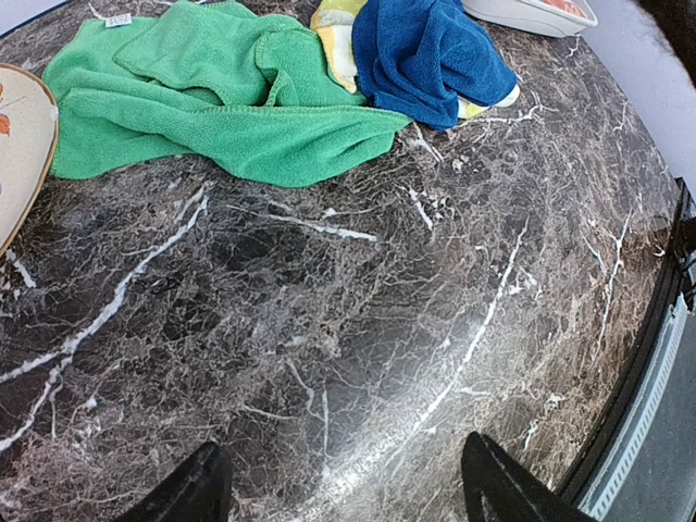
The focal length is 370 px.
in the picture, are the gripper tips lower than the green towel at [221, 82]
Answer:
Yes.
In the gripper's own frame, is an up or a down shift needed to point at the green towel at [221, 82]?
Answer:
It's up.
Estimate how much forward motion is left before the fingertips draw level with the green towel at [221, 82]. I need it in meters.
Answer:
Estimated 0.200m.
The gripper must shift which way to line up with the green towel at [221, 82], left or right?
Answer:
That's left.
